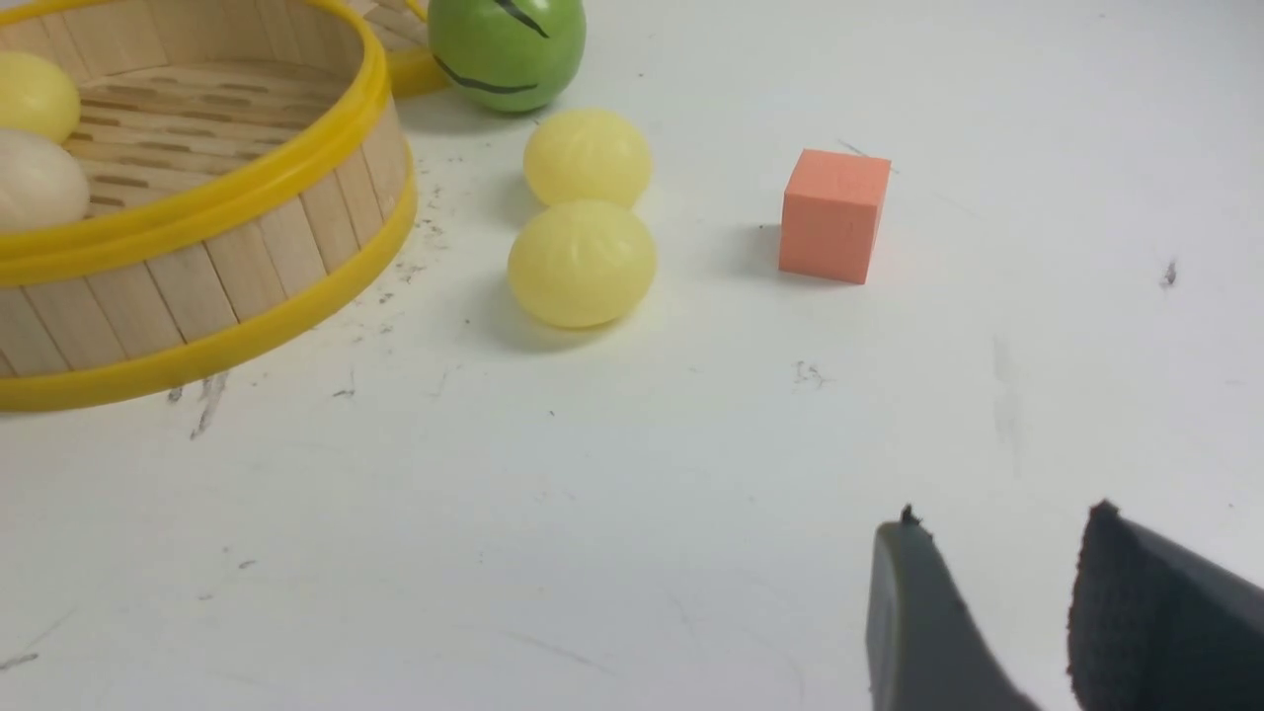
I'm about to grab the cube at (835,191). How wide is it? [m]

Around 0.036 m, I'd say.

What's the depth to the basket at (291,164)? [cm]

About 31.2 cm.

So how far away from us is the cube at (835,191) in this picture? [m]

Estimated at 0.336 m.

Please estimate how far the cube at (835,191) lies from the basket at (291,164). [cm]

Best guess: 19.5 cm.

